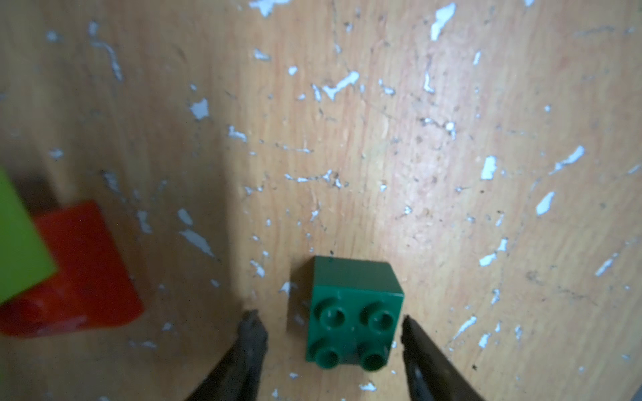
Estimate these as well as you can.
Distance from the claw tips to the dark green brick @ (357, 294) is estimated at 0.031 m.
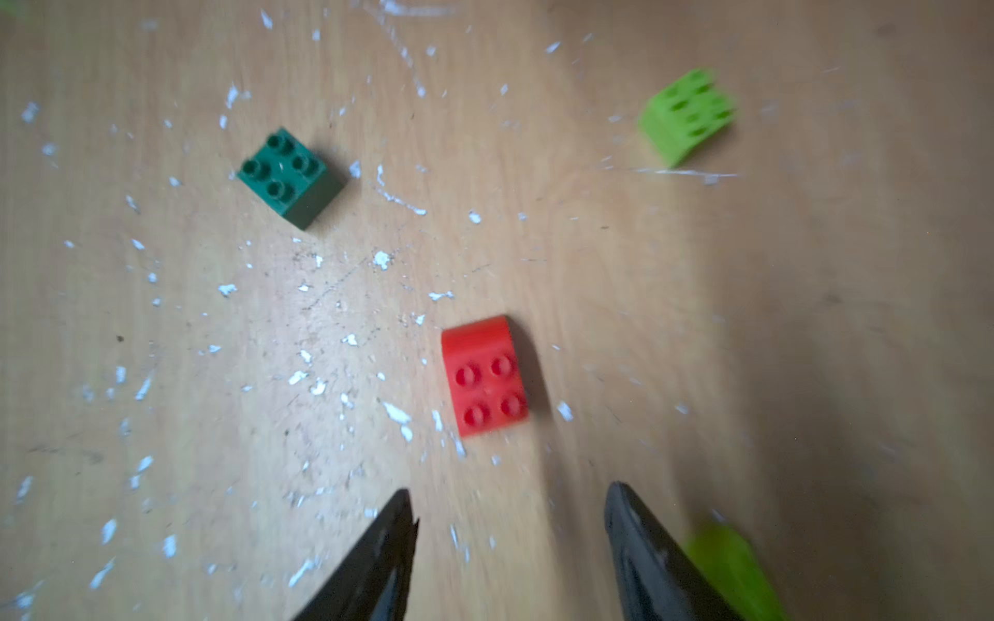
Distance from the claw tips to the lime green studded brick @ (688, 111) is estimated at 0.190 m.
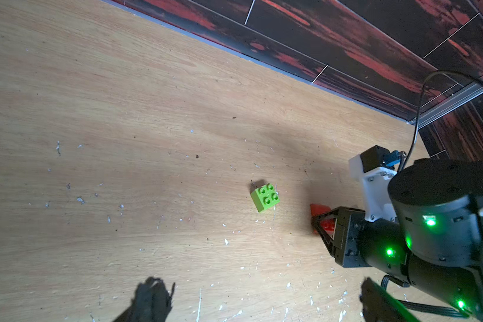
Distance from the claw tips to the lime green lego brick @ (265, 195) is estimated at 0.207 m.
